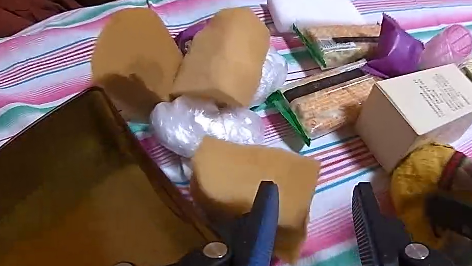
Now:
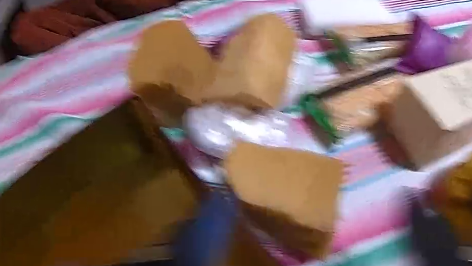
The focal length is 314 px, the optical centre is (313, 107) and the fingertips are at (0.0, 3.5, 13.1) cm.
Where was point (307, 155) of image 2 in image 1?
[281, 159]
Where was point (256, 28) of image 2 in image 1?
[225, 22]
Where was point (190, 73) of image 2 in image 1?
[158, 66]
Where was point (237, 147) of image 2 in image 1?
[205, 145]
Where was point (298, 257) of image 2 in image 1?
[268, 259]
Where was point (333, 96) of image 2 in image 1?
[303, 95]
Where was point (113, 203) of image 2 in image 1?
[73, 201]
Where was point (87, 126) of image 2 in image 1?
[46, 117]
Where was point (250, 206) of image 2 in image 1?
[221, 210]
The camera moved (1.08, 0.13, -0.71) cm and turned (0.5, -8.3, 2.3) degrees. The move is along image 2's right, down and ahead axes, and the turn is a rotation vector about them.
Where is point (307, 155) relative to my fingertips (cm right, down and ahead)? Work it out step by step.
In image 1: (281, 159)
Lens distortion: small
With the camera's turn undone = (281, 159) rotated by (-0.5, 8.3, -2.3) degrees = (329, 162)
Shift in x = 329 - 307 = 22 px
Pixels from centre = 329 - 313 = 16 px
Depth = (focal length * move right - pixels from centre * move ahead) / shift = (314 * 1.08 - 16 * (-0.71)) / 22 = (339.12 - (-11.36)) / 22 = 350.48 / 22 = 15.9 cm
Right of the camera = (x - centre x) * depth / focal length = (307 - 313) * 15.9 / 314 = -0.3 cm
Down from the camera = (y - centre y) * depth / focal length = (155 - 107) * 15.9 / 314 = 2.4 cm
From the fingertips = (right, down, depth) - fingertips = (-0.3, 2.4, 15.9) - (0.0, 3.5, 13.1) = (-0.3, -1.1, 2.8) cm
Is that point where the fingertips would close? no
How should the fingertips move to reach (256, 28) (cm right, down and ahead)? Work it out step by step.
In image 1: (225, 22)
Lens distortion: too large to triangulate
Depth by eye ~ 20.8 cm
Right of the camera ~ -3.9 cm
Down from the camera ~ -5.4 cm
From the fingertips = (right, down, depth) - fingertips = (-3.9, -5.4, 20.8) - (0.0, 3.5, 13.1) = (-3.9, -8.9, 7.7) cm
Is that point where the fingertips would close? no
